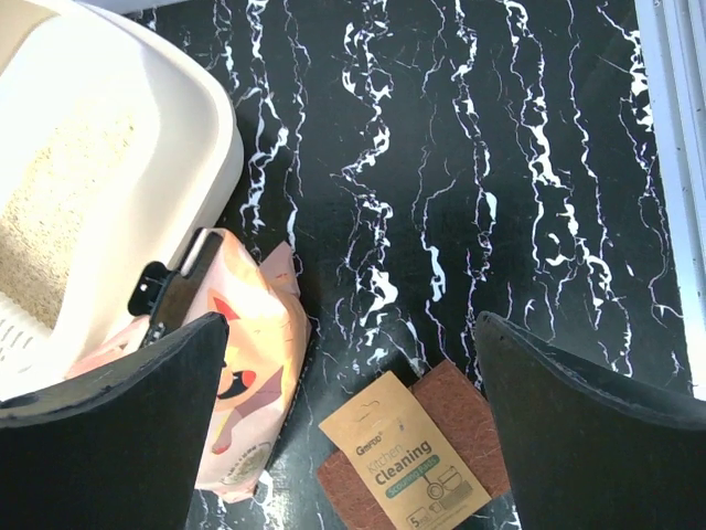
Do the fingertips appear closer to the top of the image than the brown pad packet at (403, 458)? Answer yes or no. Yes.
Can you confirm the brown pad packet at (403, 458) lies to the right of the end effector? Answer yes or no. yes
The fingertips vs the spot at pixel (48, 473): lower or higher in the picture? In the picture, the fingertips appear higher than the spot at pixel (48, 473).
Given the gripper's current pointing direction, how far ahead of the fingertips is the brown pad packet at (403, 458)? 26 millimeters ahead.
